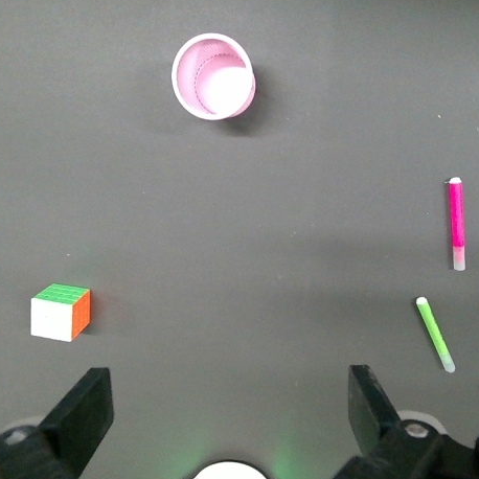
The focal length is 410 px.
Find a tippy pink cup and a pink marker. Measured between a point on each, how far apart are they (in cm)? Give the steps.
Tippy pink cup: pixel (213, 75), depth ≈ 53.3 cm
Pink marker: pixel (455, 183), depth ≈ 54.3 cm
Offset in the image plane ≈ 35.3 cm
Depth offset = 54.3 − 53.3 = 1.0 cm
Straight-line distance = √(offset in the image plane² + depth offset²) = √(35.3² + 1.0²) = 35.3 cm
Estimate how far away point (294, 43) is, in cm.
51.9
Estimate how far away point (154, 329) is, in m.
0.64
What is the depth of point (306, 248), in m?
0.59
